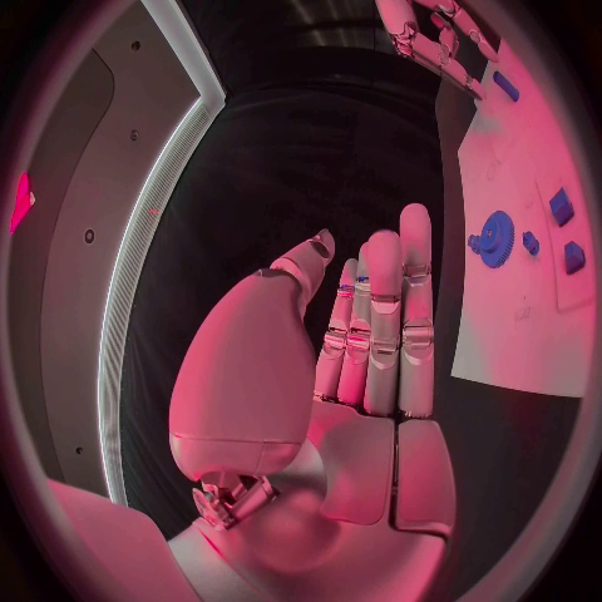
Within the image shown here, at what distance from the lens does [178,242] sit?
2.833ft

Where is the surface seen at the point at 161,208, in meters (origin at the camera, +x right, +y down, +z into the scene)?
(-1.088, -0.572, 0.962)

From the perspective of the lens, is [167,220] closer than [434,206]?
No

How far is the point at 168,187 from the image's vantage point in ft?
3.155

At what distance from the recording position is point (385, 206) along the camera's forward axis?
622 mm

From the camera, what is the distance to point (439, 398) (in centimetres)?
21.4

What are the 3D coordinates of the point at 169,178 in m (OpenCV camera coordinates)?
(-1.035, -0.767, 0.950)

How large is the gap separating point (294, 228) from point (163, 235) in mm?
970

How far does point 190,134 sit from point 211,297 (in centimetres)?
120.5

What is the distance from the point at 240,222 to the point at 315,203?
0.371 metres

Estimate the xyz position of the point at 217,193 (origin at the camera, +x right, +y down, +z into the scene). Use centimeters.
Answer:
(-49.9, -50.5, 84.6)

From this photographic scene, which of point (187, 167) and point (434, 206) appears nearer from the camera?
point (434, 206)

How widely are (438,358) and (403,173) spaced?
69.8 cm

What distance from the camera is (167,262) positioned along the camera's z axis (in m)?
0.866

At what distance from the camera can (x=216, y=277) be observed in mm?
754

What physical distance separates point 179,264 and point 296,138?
0.874m

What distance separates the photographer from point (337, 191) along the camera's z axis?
68.0cm

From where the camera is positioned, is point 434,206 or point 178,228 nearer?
point 434,206

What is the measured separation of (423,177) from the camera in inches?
23.45

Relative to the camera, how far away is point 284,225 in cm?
71.2

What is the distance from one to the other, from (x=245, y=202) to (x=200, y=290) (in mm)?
423
